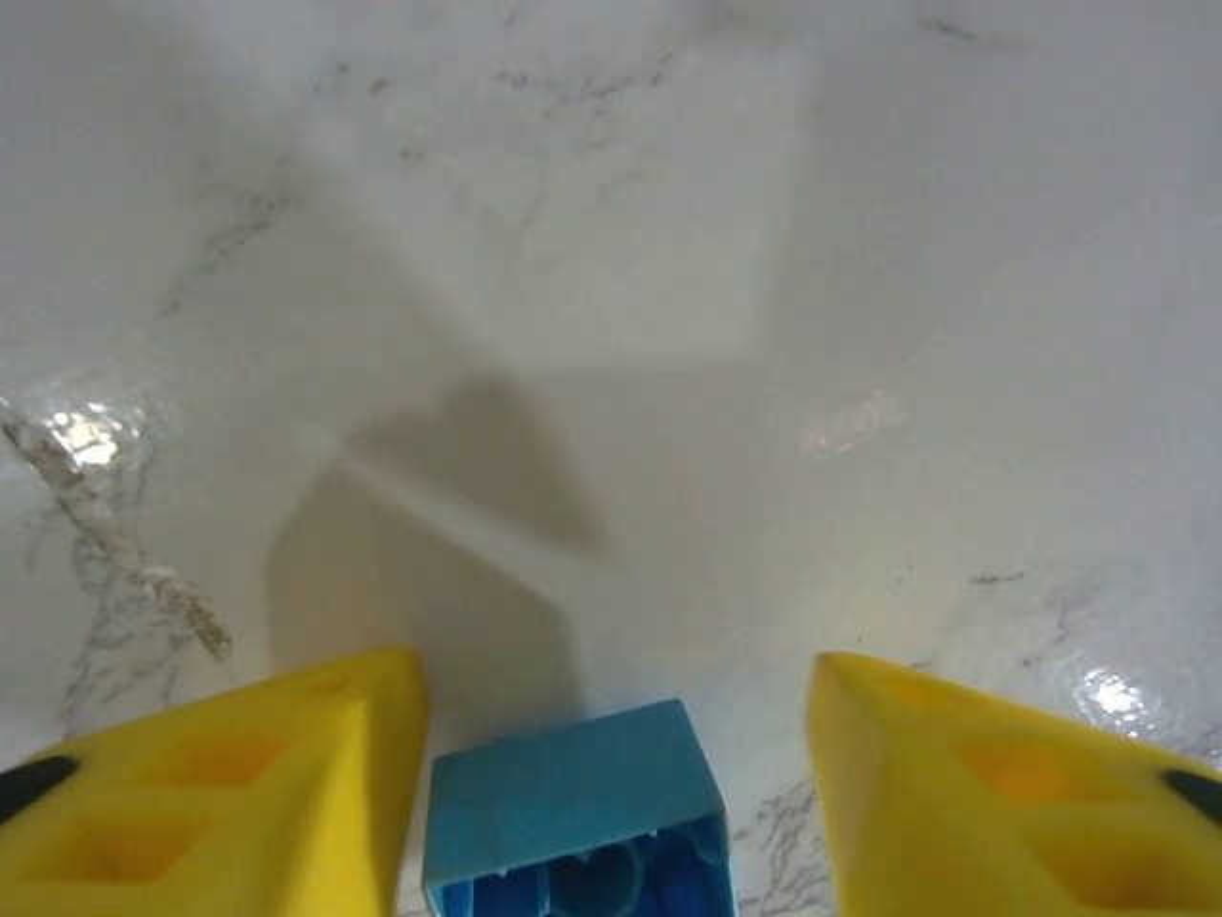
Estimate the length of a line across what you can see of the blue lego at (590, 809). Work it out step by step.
Real size ≈ 3.3 cm
Endpoints: (430, 809), (722, 809)
Size in pixels = 722 - 430 = 292 px
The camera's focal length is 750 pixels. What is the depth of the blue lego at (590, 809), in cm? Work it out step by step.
Distance = focal length × real size / size in pixels = 750 × 3.3 / 292 = 8.5 cm
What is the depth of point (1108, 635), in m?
0.11
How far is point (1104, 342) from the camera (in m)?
0.09
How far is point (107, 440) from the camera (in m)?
0.08
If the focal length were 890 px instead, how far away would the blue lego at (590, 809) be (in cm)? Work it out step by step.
Distance = focal length × real size / size in pixels = 890 × 3.3 / 292 = 10.1 cm
